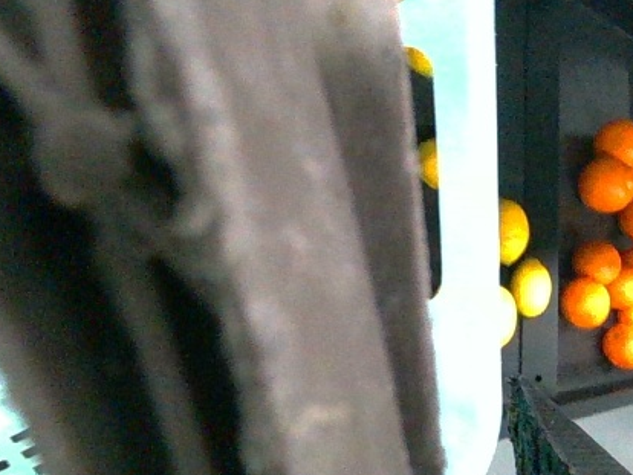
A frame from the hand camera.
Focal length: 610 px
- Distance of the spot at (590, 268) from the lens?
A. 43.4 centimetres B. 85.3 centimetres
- B
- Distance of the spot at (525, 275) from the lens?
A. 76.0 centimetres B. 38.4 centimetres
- A
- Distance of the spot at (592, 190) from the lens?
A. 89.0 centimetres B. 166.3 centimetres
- A
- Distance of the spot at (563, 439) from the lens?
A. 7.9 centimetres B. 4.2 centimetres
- A
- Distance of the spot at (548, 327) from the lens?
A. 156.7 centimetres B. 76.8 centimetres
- B
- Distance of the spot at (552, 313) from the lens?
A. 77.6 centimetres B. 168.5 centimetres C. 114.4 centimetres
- A
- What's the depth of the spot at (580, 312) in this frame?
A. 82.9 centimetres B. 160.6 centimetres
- A
